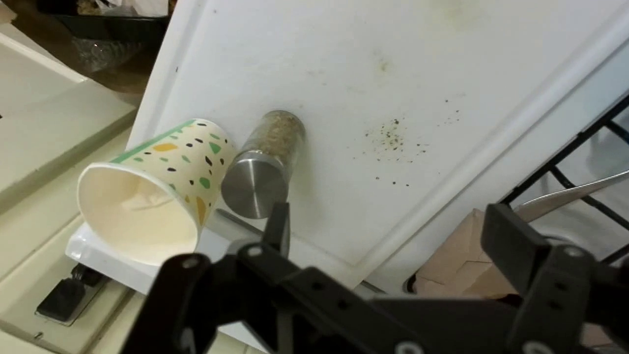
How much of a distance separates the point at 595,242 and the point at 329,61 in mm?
327

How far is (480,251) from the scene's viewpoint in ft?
1.014

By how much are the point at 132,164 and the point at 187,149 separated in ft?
0.161

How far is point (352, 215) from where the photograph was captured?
1.176 ft

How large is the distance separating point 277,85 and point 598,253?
365 mm

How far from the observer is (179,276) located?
0.331ft

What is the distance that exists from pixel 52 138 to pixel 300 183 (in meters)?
0.362

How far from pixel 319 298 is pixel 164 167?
0.626 feet

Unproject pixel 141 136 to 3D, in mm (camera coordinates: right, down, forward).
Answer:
(-170, -41, 349)

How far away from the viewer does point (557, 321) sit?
0.078 meters

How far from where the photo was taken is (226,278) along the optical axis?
111 mm

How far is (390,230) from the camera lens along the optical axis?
1.189 ft

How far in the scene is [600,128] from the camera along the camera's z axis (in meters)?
0.319

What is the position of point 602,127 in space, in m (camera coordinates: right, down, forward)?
(0.252, -0.045, 0.319)

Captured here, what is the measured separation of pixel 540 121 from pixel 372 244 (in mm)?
192

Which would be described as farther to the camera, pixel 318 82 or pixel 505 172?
pixel 505 172

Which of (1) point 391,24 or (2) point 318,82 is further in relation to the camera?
(2) point 318,82

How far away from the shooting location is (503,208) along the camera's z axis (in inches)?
5.77

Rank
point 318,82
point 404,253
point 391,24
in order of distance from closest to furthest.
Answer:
1. point 391,24
2. point 318,82
3. point 404,253

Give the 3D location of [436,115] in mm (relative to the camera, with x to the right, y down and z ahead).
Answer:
(97, -51, 294)

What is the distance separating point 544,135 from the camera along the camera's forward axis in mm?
326

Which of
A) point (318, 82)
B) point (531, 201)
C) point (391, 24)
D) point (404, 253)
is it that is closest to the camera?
point (391, 24)

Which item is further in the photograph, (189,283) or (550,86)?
(550,86)
